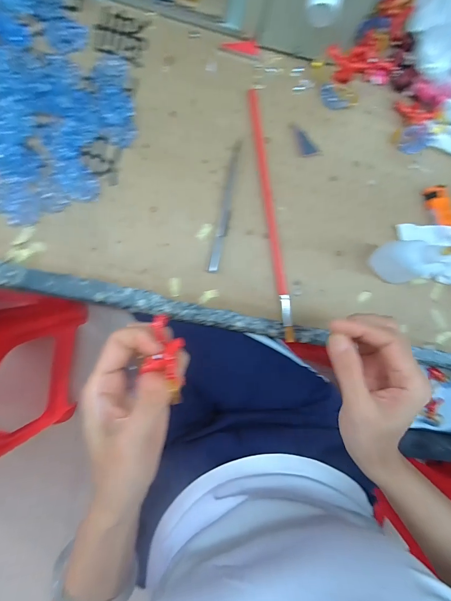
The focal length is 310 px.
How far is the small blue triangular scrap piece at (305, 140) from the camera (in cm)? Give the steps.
Edges: (290, 125), (314, 155)
Physical size parallel to the image plane ~ 4.1 cm
Size in the image = sqrt((314 - 290)**2 + (155 - 125)**2) = 38 px
Depth = focal length * physical size / size in the image = 310 * 4.1 / 38 = 33.4 cm
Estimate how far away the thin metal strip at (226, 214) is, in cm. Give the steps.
Edges: (240, 139), (212, 273)
Physical size parallel to the image plane ~ 13.8 cm
Size in the image = sqrt((240 - 212)**2 + (273 - 139)**2) = 137 px
Depth = focal length * physical size / size in the image = 310 * 13.8 / 137 = 31.2 cm
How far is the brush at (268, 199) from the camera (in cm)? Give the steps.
Edges: (251, 89), (291, 341)
Physical size parallel to the image plane ~ 26.4 cm
Size in the image = sqrt((291 - 251)**2 + (341 - 89)**2) = 255 px
Depth = focal length * physical size / size in the image = 310 * 26.4 / 255 = 32.1 cm
